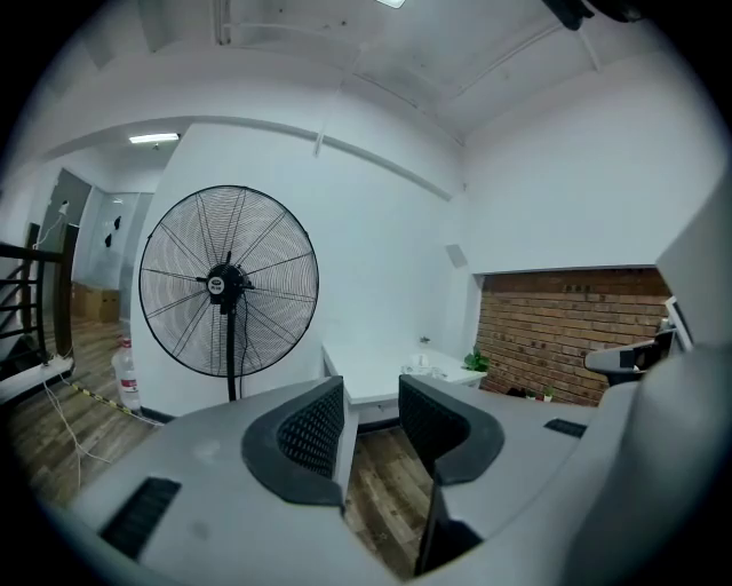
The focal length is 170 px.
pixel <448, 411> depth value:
0.064 meters
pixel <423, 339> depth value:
1.203 meters
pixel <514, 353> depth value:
1.032 meters
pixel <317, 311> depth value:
0.990 meters
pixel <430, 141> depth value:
1.278 meters
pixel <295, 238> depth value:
0.657 meters
